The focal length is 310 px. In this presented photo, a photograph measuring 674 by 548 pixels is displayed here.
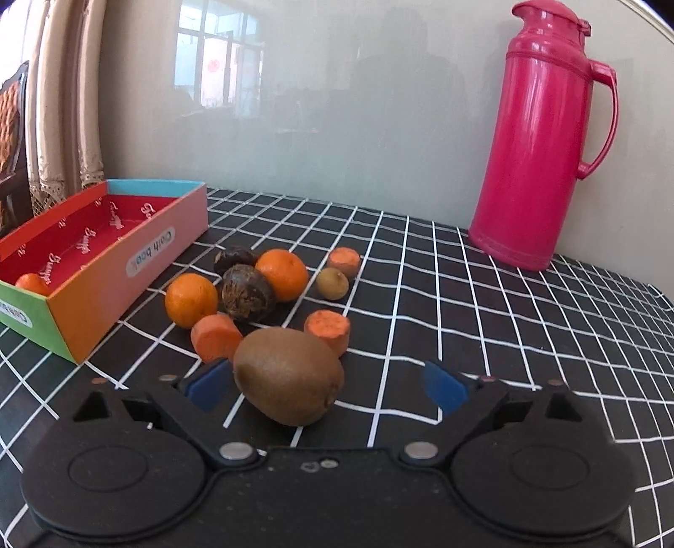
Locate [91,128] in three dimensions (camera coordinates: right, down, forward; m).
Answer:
(-0.516, -0.340, 0.465)

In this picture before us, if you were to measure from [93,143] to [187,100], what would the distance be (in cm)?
25.4

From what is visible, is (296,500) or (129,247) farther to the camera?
(129,247)

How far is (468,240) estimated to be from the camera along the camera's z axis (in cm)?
41.2

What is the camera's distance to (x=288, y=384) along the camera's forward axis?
141 millimetres

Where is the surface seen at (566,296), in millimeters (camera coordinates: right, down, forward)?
(293, 12, 310)

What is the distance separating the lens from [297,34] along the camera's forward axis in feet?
1.242

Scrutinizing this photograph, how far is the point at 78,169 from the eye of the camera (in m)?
0.504

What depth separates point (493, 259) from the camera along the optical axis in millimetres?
370

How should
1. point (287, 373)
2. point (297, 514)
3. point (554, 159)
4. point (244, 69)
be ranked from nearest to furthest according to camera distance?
point (297, 514) < point (287, 373) < point (554, 159) < point (244, 69)

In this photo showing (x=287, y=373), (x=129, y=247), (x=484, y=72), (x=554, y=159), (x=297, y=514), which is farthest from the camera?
(x=484, y=72)

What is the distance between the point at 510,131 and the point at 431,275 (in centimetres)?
21.8

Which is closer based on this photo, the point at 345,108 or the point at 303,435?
the point at 303,435

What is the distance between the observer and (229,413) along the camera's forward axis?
16.0 cm

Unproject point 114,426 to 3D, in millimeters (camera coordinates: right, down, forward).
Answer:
(-50, 32, 55)

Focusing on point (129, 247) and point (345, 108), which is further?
point (345, 108)

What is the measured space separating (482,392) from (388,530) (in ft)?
0.176

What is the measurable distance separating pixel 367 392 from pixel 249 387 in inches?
2.97

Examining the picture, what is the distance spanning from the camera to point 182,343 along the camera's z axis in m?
0.199

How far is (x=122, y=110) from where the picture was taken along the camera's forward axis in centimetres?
49.7

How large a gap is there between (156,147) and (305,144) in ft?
1.078

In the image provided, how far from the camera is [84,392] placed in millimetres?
65

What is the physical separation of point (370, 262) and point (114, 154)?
65.5 centimetres
